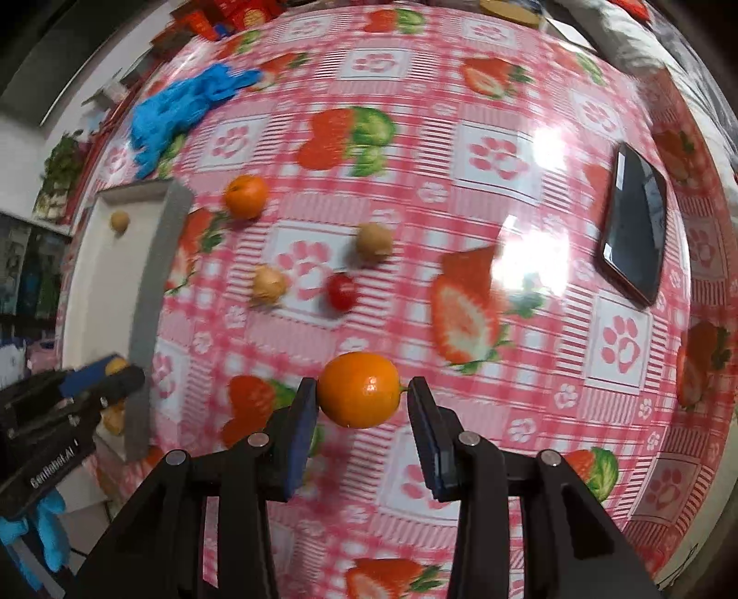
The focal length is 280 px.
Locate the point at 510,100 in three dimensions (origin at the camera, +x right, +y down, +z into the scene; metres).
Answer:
(0.127, -0.184, 0.167)

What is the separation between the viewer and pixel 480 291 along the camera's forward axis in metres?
0.160

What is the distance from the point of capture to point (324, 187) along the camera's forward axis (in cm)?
18.5

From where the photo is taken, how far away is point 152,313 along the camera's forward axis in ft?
0.654

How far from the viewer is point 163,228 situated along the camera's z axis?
19.3 cm

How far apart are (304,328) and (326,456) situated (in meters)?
0.084

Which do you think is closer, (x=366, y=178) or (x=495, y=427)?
(x=495, y=427)

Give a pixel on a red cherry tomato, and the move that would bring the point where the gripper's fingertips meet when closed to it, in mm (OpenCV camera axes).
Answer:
(342, 291), offset (-13, -51, 39)

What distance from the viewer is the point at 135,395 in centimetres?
18.7

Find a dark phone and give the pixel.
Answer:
(634,226)

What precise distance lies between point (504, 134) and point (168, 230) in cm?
28.8

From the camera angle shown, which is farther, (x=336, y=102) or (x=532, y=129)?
(x=336, y=102)

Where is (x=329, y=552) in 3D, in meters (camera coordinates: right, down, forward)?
(-0.025, 0.177, 0.156)

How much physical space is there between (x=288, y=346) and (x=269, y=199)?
110mm

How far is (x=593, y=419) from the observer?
134mm

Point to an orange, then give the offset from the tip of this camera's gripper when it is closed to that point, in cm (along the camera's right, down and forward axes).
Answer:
[359,390], offset (-0.3, -0.8, -2.4)

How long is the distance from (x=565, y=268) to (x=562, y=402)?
8.7 centimetres

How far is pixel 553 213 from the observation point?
0.154m

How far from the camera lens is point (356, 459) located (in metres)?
0.162

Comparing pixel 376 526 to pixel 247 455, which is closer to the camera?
pixel 247 455
